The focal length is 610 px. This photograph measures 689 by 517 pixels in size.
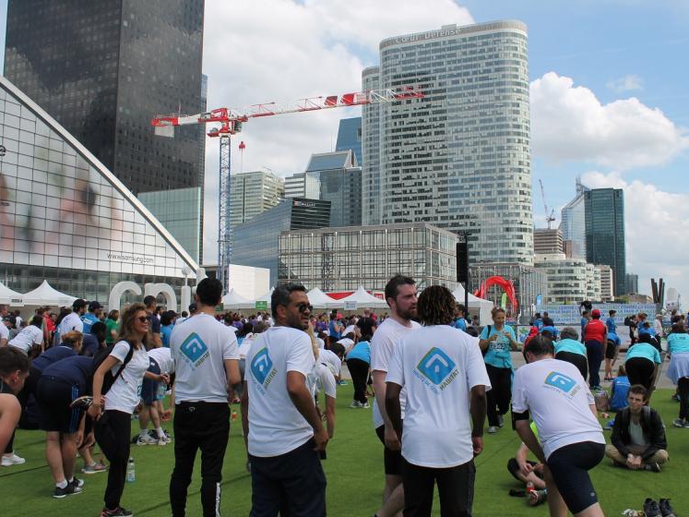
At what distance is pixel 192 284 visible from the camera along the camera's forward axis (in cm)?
6626

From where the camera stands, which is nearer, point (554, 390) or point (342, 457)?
point (554, 390)

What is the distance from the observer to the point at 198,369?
483 cm

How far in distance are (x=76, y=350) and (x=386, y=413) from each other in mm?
5324

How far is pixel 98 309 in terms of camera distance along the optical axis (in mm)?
15690

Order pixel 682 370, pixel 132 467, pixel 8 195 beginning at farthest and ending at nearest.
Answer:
pixel 8 195
pixel 682 370
pixel 132 467

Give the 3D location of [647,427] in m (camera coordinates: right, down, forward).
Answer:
(3.67, 2.06, 7.30)

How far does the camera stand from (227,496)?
6317 millimetres

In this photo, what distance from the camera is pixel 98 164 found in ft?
181

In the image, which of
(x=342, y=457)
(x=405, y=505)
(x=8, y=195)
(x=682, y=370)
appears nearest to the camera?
(x=405, y=505)

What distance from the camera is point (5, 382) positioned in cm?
384

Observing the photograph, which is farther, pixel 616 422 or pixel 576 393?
pixel 616 422

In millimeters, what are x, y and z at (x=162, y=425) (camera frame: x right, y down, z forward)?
(-3086, 2834, 10541)

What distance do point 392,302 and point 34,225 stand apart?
5327 cm

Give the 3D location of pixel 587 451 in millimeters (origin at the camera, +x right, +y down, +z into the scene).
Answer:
(1554, 1238, 3870)

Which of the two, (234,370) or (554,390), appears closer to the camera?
(554,390)

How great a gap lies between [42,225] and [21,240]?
2.04 meters

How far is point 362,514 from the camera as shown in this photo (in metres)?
5.65

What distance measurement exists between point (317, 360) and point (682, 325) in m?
8.33

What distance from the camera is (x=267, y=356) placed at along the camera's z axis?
396 cm

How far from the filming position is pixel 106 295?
2241 inches

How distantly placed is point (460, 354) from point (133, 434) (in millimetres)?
7610

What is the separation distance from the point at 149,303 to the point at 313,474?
36.5 ft
